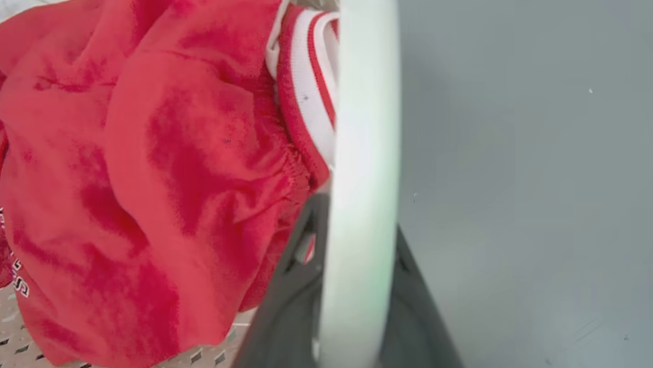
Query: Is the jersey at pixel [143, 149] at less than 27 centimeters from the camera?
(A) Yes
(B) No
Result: A
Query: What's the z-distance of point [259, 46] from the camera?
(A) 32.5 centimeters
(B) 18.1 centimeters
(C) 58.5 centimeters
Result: B
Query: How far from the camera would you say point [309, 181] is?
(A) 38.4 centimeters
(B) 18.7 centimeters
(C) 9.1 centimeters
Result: B
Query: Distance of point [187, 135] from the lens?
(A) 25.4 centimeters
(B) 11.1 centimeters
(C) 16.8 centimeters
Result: C
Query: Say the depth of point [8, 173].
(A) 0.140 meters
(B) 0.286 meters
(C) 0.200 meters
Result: C
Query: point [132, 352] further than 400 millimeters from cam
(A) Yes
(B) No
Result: B
